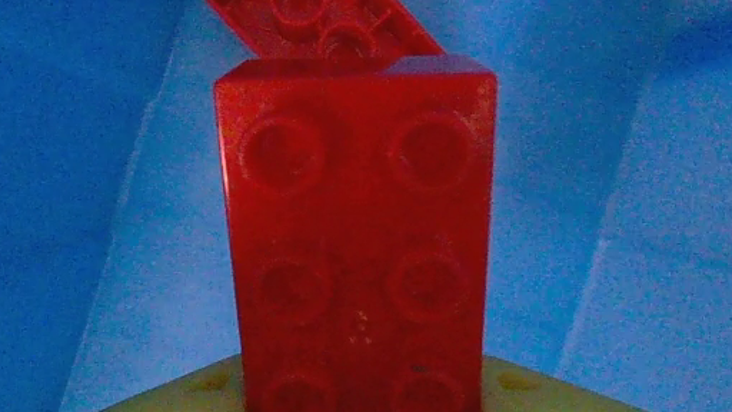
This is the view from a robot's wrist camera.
(1) What distance separates the red lego at (358, 170) from the camera?
Solution: 64 millimeters
(2) Seen from my wrist camera, is the red lego at (358, 170) above or below my line, and how far?
Solution: 45 millimeters up
